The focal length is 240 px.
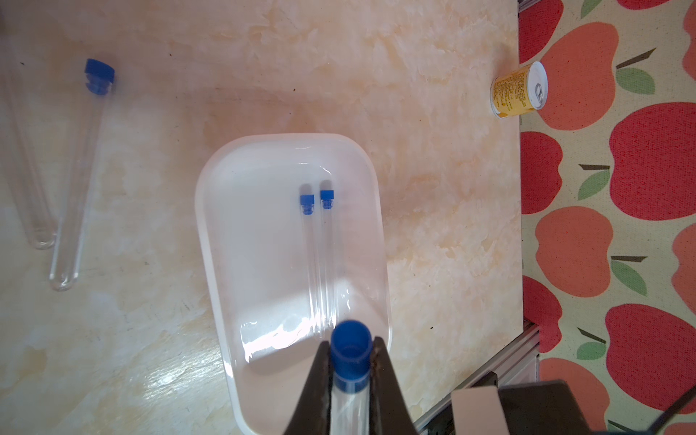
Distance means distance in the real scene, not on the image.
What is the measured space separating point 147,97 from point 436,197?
0.376m

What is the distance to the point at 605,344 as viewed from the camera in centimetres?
51.3

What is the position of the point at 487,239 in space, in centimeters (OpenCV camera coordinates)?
(28.4, 4.8, 47.9)

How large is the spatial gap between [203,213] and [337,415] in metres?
0.145

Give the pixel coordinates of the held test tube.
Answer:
(348,407)

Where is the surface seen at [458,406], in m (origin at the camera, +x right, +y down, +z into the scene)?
(0.047, 0.074, 0.099)

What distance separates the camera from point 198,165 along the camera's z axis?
0.738ft

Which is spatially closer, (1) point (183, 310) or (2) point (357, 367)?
(2) point (357, 367)

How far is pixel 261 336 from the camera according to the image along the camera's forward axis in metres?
0.260

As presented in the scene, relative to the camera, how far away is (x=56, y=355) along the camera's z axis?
0.602 feet

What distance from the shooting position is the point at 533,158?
22.91 inches

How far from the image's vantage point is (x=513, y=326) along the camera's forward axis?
0.546 m

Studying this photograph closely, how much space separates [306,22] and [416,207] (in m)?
0.267

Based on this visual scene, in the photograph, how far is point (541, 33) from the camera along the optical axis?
0.540 m

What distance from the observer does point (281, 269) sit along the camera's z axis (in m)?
0.267

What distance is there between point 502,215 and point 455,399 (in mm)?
495

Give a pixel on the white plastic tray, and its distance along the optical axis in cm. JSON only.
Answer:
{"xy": [256, 233], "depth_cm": 25.2}

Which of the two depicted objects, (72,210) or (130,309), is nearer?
(72,210)
